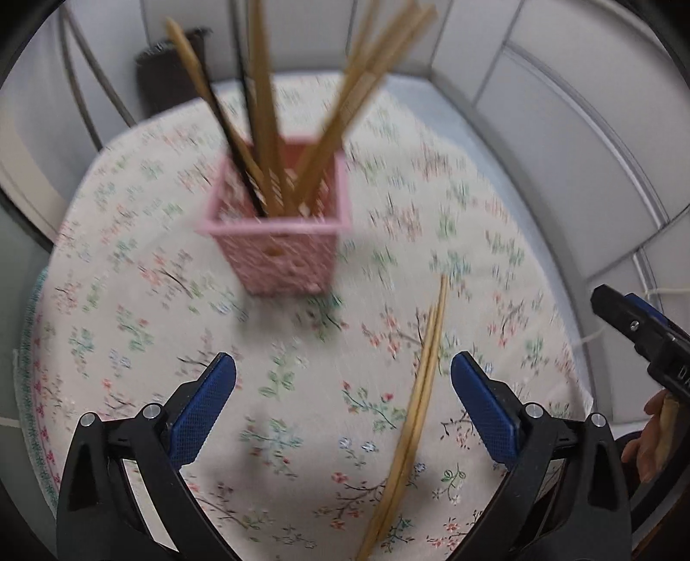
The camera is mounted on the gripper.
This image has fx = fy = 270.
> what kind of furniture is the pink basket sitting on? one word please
table
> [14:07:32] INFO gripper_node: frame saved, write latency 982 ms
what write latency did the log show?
the log showed a write latency of 982 ms.
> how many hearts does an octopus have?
an octopus has three hearts.
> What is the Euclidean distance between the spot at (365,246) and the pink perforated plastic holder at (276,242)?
Approx. 0.121 m
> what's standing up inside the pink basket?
a bunch of thin tan and black sticks is standing in it.
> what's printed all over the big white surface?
it's covered in little flowers and leafy sprigs.
